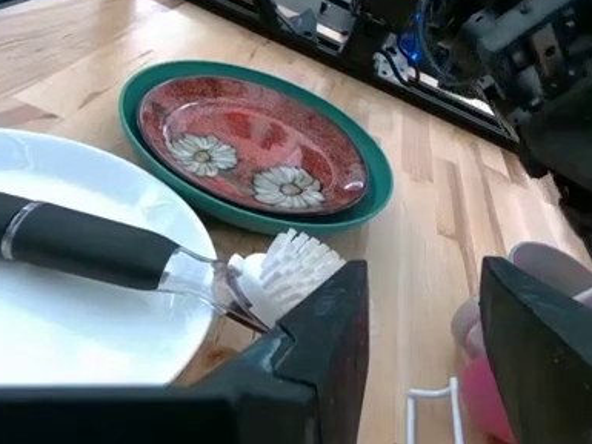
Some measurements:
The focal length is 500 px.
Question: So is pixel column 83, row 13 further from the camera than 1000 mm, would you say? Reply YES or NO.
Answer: NO

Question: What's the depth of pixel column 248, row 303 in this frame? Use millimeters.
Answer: 288 mm

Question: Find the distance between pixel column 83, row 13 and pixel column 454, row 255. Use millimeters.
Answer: 498 mm

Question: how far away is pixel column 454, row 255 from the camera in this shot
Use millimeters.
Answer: 494 mm

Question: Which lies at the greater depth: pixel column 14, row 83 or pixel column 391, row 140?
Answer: pixel column 391, row 140

